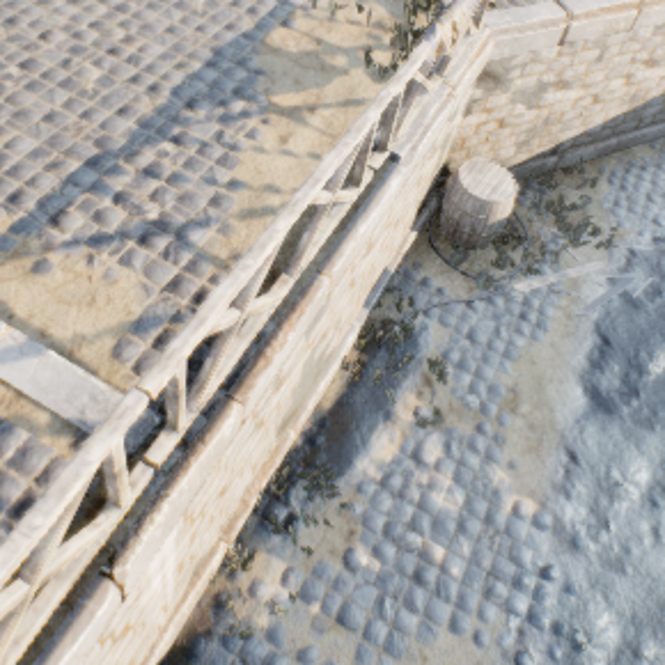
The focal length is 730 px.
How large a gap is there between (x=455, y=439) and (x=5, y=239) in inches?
230

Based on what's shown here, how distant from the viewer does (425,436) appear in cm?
961

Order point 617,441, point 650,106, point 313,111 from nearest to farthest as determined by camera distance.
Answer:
point 313,111
point 617,441
point 650,106

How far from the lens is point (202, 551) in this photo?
780cm

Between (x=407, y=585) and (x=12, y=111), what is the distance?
21.3 ft

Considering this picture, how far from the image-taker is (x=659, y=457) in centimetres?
992

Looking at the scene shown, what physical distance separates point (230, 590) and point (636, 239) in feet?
27.0

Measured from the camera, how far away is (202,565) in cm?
812

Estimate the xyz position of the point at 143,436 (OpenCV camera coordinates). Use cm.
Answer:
(-134, 68, 551)

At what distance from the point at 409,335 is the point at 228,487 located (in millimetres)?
3794

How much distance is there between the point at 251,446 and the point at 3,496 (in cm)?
266

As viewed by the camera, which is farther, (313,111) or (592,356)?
(592,356)

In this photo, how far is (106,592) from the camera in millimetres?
5021

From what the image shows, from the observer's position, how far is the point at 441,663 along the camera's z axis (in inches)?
327

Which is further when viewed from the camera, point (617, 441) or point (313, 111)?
point (617, 441)

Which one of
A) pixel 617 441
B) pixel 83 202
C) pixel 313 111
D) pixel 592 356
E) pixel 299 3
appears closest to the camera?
pixel 83 202

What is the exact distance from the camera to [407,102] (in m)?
7.31

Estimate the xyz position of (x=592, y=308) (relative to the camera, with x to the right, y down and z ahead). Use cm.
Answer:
(390, -43, 1110)

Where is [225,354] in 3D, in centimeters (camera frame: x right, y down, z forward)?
(-78, 11, 551)

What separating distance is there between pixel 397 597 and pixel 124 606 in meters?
3.53

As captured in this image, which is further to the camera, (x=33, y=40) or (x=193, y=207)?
(x=33, y=40)

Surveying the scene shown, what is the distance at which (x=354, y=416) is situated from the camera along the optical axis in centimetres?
962

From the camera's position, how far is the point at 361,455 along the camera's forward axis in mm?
9363
